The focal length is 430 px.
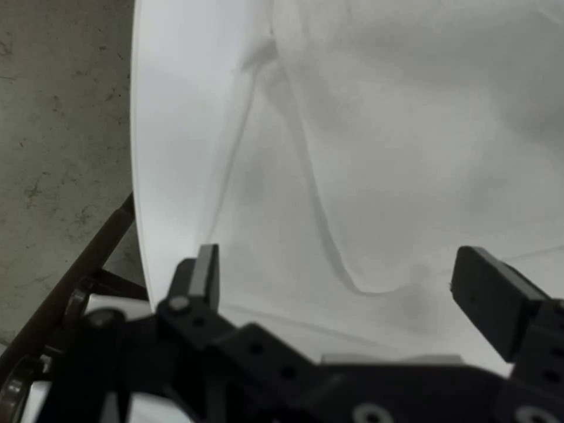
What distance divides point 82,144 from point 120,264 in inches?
11.46

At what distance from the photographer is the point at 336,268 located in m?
0.207

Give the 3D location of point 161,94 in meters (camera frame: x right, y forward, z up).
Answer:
(-0.051, 0.179, 0.049)

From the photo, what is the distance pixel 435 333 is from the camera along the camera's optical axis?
222 mm

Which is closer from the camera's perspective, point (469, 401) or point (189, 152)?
point (469, 401)

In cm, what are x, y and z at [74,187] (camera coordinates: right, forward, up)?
(-48.2, 97.0, 5.7)

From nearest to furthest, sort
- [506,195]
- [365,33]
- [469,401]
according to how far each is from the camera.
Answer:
[469,401]
[365,33]
[506,195]

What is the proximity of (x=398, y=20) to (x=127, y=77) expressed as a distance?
0.830 m

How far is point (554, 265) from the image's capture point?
209 millimetres

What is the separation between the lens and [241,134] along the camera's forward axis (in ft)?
0.606

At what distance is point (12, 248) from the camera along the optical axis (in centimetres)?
103.1

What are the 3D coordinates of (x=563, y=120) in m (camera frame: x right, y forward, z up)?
(0.114, 0.184, 0.037)

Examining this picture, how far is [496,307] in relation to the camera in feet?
0.456

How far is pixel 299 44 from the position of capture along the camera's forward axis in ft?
0.566

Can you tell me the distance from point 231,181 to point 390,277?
0.089m

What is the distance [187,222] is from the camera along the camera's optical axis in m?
0.199

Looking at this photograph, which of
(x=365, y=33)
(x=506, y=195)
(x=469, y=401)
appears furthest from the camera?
(x=506, y=195)

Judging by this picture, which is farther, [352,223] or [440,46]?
[352,223]

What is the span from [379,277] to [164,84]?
132 millimetres

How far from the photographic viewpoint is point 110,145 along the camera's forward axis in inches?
36.85

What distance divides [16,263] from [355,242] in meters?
1.106

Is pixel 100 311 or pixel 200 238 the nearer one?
pixel 100 311

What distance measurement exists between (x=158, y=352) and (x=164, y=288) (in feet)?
0.343
